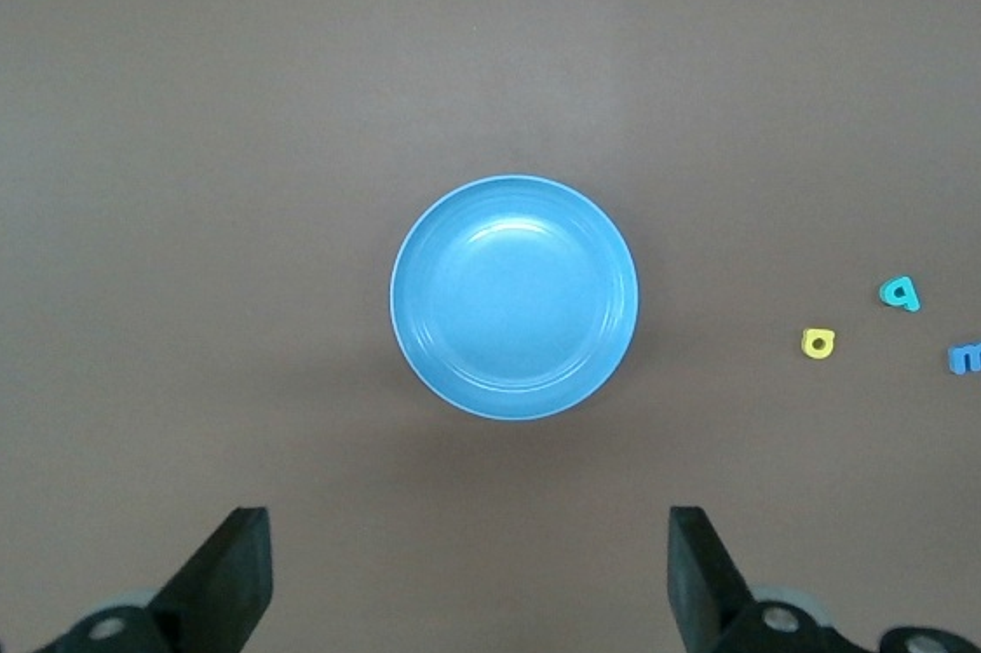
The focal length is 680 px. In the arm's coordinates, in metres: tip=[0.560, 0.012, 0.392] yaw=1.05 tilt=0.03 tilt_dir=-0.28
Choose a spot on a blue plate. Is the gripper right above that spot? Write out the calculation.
Blue plate: pixel (514, 276)
Where the gripper would land: (498, 286)
Error right in the image: about 0.013 m
Error up in the image: about 0.008 m
Image right, in the arm's axes = (cos(yaw), sin(yaw)) = (cos(1.05), sin(1.05)) = (0.498, 0.867)
Image up, in the arm's axes = (-sin(yaw), cos(yaw)) = (-0.867, 0.498)
Move = error right * image right + error up * image up = 0.013 * (0.498, 0.867) + 0.008 * (-0.867, 0.498) = (0.000, 0.015) m
Target = tip + move = (0.560, 0.012) + (0.000, 0.015) = (0.560, 0.027) m
Distance to move = sqrt(0.000^2 + 0.015^2) = 0.015 m
Lined up (within 0.02 m)? 0.015 < 0.02, so yes
